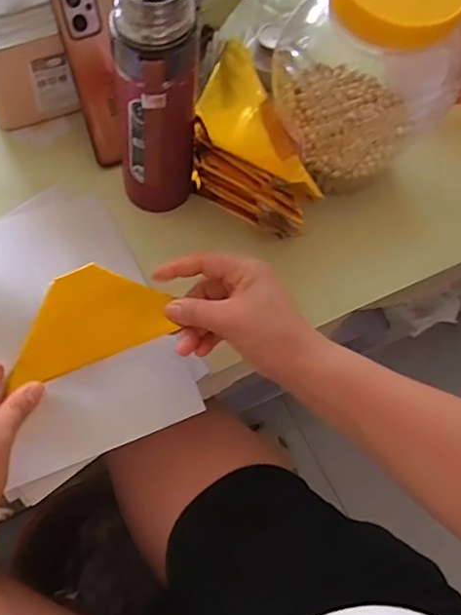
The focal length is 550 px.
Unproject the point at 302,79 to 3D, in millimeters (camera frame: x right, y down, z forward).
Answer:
(63, -213, 557)

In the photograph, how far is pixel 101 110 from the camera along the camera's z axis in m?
0.532

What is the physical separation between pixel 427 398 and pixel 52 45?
1.419 feet

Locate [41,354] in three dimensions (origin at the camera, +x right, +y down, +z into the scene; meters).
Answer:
(-0.161, 0.040, 0.444)

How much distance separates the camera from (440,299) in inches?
35.66

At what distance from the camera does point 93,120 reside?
0.537 m

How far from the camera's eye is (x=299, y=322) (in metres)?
0.415

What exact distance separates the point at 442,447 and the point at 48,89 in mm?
476

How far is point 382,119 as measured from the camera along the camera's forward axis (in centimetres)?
55.1

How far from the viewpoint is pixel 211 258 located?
0.427 meters

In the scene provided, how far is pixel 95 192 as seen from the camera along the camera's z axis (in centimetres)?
55.5

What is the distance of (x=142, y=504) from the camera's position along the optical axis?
53.8cm

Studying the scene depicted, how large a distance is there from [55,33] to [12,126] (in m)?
0.111

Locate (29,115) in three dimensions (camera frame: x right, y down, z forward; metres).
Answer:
(-0.208, -0.194, 0.556)

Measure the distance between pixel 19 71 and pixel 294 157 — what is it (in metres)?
0.269

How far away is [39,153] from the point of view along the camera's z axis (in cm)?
56.4
